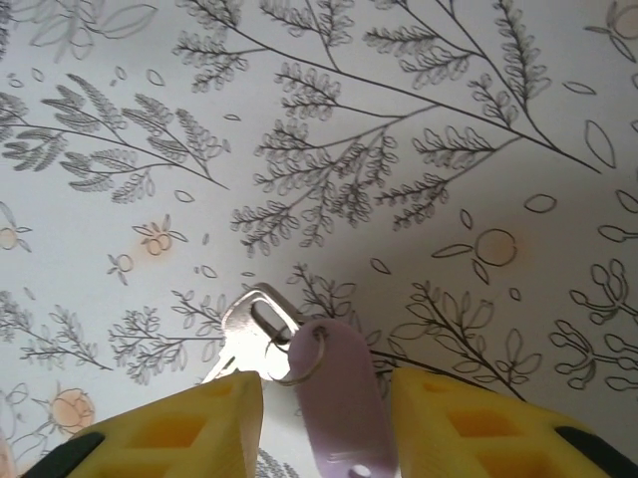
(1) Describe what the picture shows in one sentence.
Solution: A silver key attached by a metal ring to a pinkish-purple tag lies on a pale surface printed with leaves and flowers, with two yellow gripper fingers at the bottom of the view.
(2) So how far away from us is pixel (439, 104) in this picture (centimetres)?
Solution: I'd estimate 9.4 cm.
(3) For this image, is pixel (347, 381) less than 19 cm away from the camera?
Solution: yes
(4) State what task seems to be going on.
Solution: The gripper seems to be picking up or putting down a key by its tag.
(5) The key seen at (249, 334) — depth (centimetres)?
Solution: Looks like 11.1 cm.
